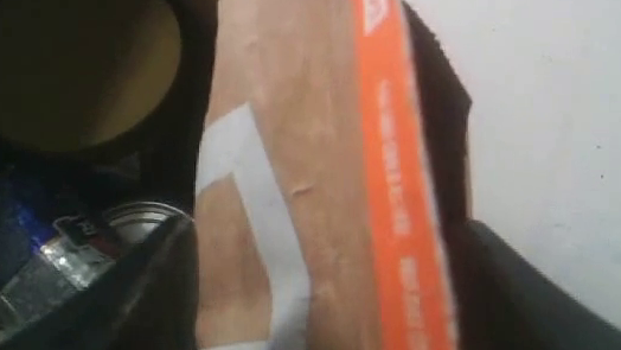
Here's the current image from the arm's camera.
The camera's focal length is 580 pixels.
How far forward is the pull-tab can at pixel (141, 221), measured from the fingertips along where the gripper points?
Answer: About 136mm.
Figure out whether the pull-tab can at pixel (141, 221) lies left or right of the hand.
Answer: Left.
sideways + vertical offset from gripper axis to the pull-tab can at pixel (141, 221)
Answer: Left: 82mm, down: 73mm.
